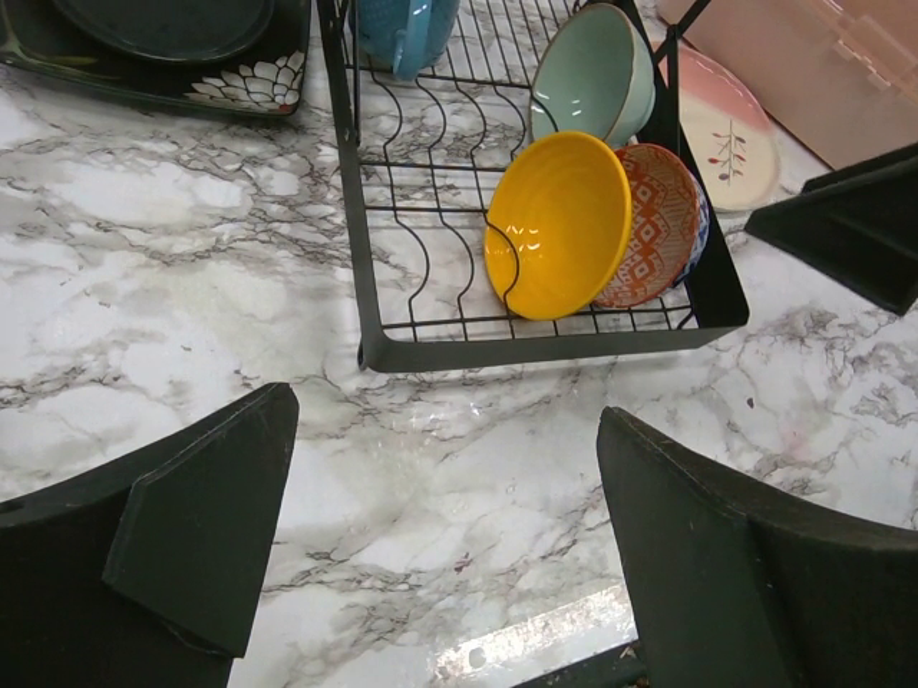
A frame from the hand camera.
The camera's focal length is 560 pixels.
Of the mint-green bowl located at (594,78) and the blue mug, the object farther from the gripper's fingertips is the mint-green bowl.
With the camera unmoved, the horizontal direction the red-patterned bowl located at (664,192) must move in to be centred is left.
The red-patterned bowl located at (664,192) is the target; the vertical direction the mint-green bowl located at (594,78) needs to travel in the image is down.
